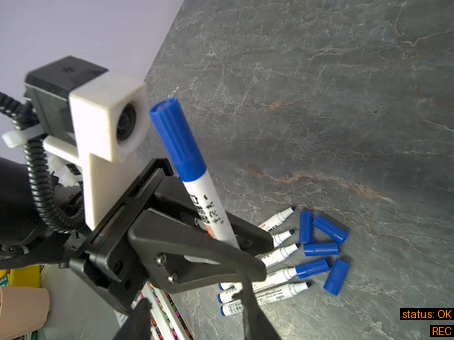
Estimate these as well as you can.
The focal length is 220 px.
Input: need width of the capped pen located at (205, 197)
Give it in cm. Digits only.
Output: 1.3
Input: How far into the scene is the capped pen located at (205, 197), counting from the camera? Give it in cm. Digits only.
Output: 10.8
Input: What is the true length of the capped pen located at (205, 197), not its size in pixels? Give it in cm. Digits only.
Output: 7.5
